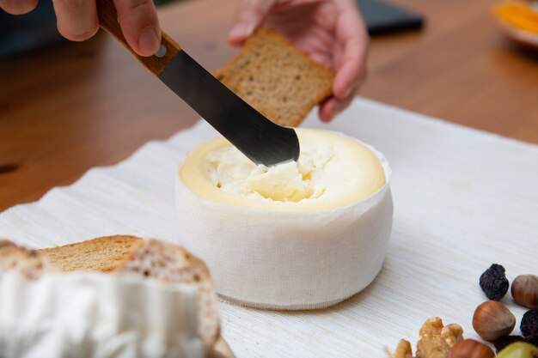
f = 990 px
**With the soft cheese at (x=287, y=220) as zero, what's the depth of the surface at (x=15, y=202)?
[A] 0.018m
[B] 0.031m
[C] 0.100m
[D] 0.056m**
C

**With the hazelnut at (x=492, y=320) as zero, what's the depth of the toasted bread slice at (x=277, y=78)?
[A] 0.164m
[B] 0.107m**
A

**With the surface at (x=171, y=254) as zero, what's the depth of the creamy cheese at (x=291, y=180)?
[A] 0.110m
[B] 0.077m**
A

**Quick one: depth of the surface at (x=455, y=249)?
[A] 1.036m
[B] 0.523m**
B

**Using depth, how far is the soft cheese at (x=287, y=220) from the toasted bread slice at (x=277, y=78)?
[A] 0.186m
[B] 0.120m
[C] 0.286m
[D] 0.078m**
A

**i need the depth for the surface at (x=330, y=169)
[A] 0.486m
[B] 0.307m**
A

